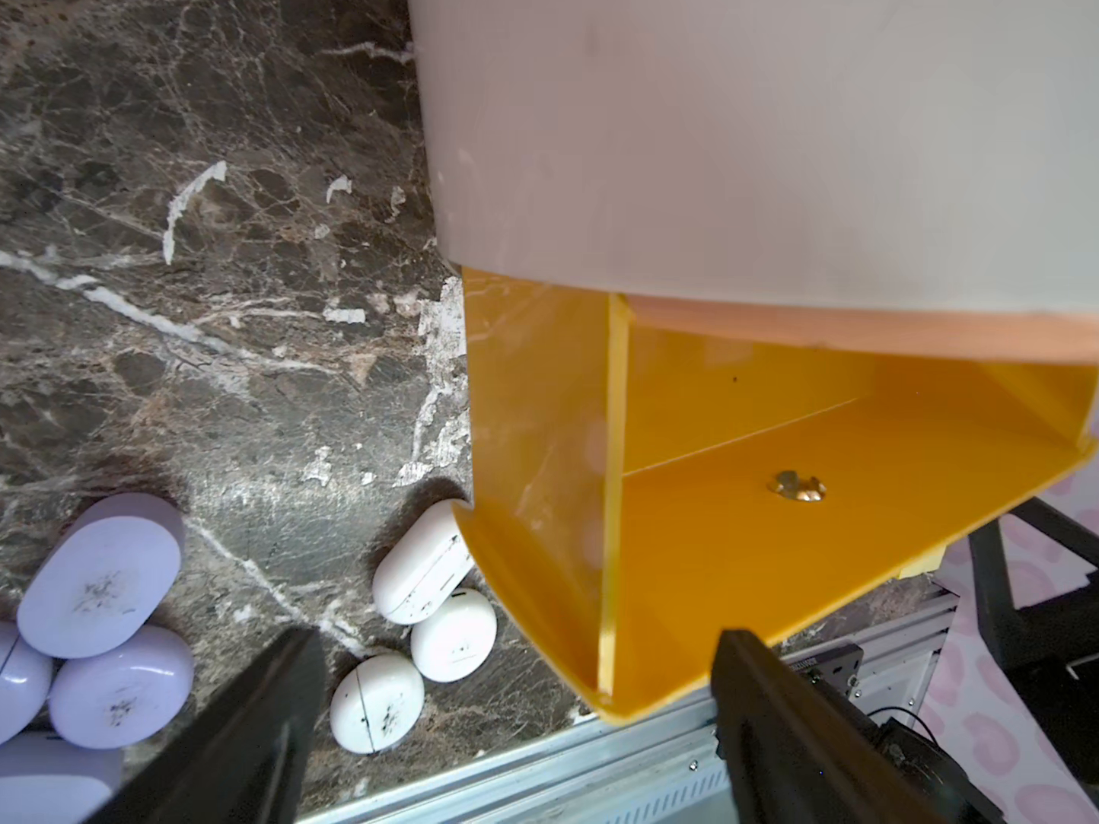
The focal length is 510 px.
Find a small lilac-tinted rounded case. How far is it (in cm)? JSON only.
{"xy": [104, 578], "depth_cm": 19.0}
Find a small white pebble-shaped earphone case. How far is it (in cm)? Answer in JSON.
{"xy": [378, 695], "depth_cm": 26.8}
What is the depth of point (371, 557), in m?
0.267
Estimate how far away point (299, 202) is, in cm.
21.1
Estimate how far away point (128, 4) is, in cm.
17.3
